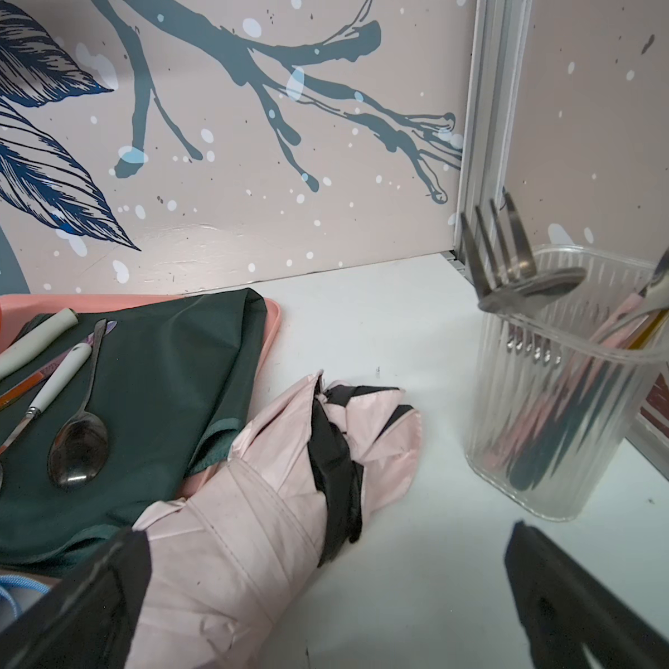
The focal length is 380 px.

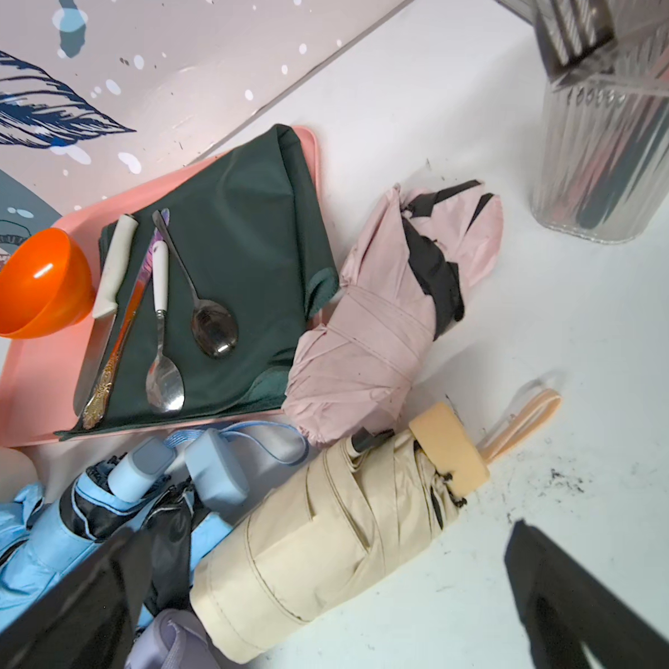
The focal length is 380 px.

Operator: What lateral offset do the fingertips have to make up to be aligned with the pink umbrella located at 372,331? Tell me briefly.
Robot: 27 mm to the right.
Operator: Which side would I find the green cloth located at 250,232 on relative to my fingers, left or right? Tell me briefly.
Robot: Hmm, left.
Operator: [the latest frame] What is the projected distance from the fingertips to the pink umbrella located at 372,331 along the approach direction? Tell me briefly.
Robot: Looks like 137 mm.
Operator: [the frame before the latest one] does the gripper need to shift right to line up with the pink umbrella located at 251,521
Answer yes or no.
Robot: no
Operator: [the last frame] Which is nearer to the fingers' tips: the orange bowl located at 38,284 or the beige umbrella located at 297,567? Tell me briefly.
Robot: It's the beige umbrella that's closer.
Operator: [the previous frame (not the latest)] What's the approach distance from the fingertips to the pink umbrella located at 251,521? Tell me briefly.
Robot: That'd be 49 mm.
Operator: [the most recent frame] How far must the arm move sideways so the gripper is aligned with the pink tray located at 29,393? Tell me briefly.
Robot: It comes to 318 mm to the left.
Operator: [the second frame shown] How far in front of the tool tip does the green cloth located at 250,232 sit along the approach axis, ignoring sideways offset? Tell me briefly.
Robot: Roughly 279 mm.
